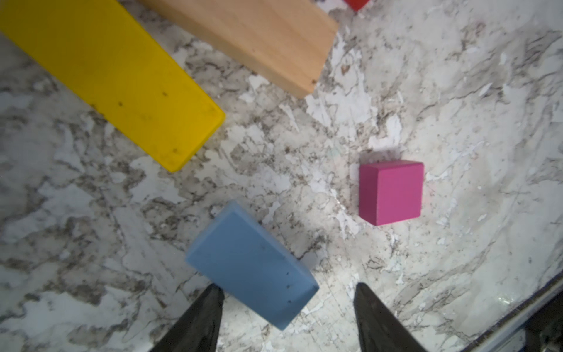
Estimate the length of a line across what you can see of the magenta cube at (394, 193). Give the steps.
True size ~ 3.3 cm
Opposite edges: (359, 193), (422, 193)
Apparent size = 422 - 359 = 63 px
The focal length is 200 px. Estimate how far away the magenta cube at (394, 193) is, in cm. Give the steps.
Depth = focal length * true size / apparent size = 200 * 3.3 / 63 = 10.5 cm
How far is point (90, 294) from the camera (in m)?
0.088
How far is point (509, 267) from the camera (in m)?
0.174
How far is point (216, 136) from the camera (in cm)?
9.1
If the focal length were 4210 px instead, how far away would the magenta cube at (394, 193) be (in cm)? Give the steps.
Depth = focal length * true size / apparent size = 4210 * 3.3 / 63 = 220.5 cm
